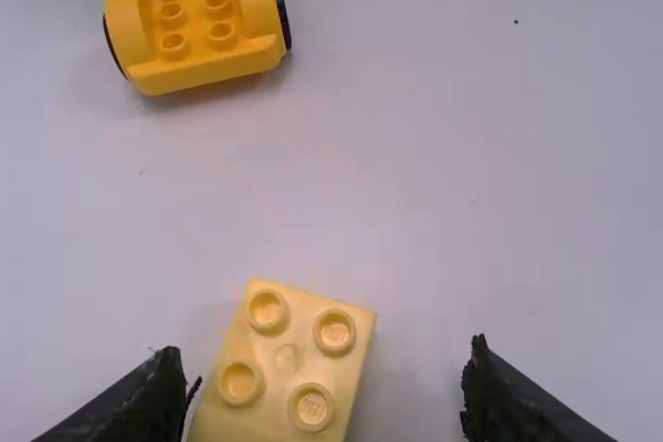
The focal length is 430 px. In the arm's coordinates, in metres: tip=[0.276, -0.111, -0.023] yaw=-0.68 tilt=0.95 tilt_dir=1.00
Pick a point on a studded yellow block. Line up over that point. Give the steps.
Studded yellow block: at (273, 412)
Where the gripper would land: (321, 371)
Gap right in the picture ≈ -0.009 m
Gap up in the picture ≈ -0.009 m
Picture right, in the arm's axes = (cos(yaw), sin(yaw)) = (cos(-0.68), sin(-0.68)) = (0.778, -0.629)
Picture up, in the arm's axes = (-sin(yaw), cos(yaw)) = (0.629, 0.778)
Move = gap right · picture right + gap up · picture up = -0.009 · (0.778, -0.629) + (-0.009) · (0.629, 0.778) = (-0.013, -0.001) m
New position = tip + move = (0.276, -0.111) + (-0.013, -0.001) = (0.263, -0.112) m
Distance to move = √((-0.013)² + (-0.001)²) = 0.013 m
Lined up before moving (within 0.02 m)? 0.013 < 0.02, so yes
